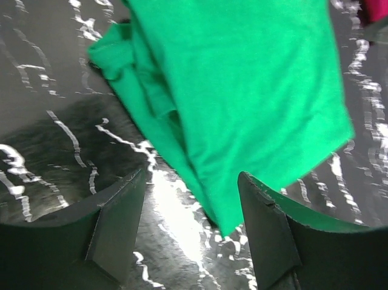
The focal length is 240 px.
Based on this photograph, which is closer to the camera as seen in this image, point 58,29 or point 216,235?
point 58,29

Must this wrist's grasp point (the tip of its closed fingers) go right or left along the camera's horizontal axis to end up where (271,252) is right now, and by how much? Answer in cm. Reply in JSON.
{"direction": "right", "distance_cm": 3.1}

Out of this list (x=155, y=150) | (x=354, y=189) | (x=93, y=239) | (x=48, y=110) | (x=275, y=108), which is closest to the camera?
(x=93, y=239)

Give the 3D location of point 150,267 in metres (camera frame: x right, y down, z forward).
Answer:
(-0.043, 0.118, 0.229)

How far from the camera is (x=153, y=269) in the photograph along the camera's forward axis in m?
0.231

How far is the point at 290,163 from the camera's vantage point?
0.866 ft

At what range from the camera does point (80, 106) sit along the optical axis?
20.3 cm

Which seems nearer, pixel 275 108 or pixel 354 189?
pixel 275 108

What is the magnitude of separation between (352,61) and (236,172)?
10.38 inches

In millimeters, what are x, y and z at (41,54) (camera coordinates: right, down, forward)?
(-125, -76, 191)

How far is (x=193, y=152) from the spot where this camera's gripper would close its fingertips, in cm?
7.5

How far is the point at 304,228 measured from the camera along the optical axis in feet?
0.211

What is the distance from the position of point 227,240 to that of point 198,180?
0.283 feet

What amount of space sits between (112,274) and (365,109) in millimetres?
412

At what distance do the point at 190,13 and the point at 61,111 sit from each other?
0.139 meters

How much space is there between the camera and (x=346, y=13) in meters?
0.338

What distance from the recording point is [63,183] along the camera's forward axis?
198 millimetres

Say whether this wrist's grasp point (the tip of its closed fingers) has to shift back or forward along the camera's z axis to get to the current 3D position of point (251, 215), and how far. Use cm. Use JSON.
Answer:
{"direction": "back", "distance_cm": 3.1}

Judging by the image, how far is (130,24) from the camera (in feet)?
0.667

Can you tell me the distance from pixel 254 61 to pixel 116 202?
0.205 metres

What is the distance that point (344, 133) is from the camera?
0.299 meters

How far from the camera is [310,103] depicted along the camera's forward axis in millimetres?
273

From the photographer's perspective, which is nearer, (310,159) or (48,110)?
(48,110)

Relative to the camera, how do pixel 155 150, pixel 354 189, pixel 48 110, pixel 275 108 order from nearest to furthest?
1. pixel 48 110
2. pixel 155 150
3. pixel 275 108
4. pixel 354 189

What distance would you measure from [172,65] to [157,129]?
5.9 cm

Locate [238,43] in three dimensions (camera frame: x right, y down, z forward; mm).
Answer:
(43, -102, 230)

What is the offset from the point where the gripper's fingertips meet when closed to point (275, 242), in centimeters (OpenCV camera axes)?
(3.1, 1.5, -6.4)
